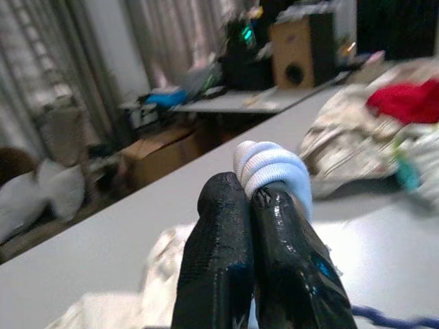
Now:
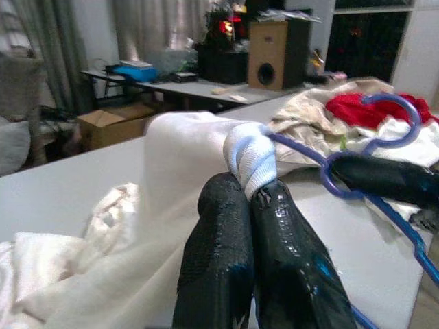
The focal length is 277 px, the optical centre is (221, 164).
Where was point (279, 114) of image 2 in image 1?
[318, 122]
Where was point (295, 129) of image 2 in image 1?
[339, 138]
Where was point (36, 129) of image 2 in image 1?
[86, 170]
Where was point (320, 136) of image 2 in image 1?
[367, 139]
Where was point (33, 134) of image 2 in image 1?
[85, 175]
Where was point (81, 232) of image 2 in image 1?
[138, 285]
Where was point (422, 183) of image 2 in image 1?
out of view
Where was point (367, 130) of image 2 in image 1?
[423, 126]
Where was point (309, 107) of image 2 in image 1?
[350, 108]
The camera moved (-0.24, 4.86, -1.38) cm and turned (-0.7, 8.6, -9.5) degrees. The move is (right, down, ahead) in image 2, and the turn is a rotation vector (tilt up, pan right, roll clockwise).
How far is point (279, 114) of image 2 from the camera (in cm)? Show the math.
Match in image 1: (318, 122)
Lens distortion: small
Corrected for the turn = (318, 122) rotated by (0.7, -8.6, 9.5) degrees = (279, 133)
Disparity in y = 133 - 114 = 19 px
Pixels from centre = 133 - 164 = -31 px
Depth = (focal length × move down - pixels from centre × move ahead) / disparity = (277 × 4.86 - (-31) × (-1.38)) / 19 = (1346.22 - 42.78) / 19 = 1303.44 / 19 = 68.6 cm
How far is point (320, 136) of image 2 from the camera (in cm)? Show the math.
Match in image 1: (367, 139)
Lens distortion: small
Corrected for the turn = (367, 139) rotated by (0.7, -8.6, 9.5) degrees = (320, 157)
Disparity in y = 157 - 136 = 21 px
Pixels from centre = 157 - 164 = -7 px
Depth = (focal length × move down - pixels from centre × move ahead) / disparity = (277 × 4.86 - (-7) × (-1.38)) / 21 = (1346.22 - 9.66) / 21 = 1336.56 / 21 = 63.6 cm
